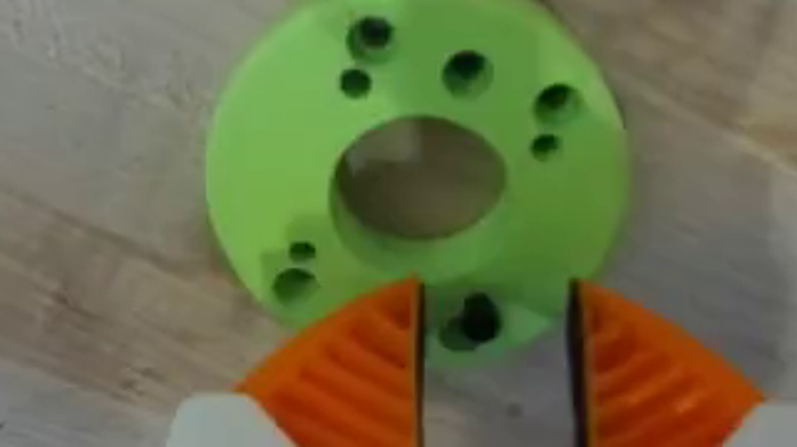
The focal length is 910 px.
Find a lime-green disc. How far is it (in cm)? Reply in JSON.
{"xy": [415, 40], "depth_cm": 17.1}
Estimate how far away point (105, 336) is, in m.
0.22
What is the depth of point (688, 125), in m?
0.21
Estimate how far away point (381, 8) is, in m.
0.17
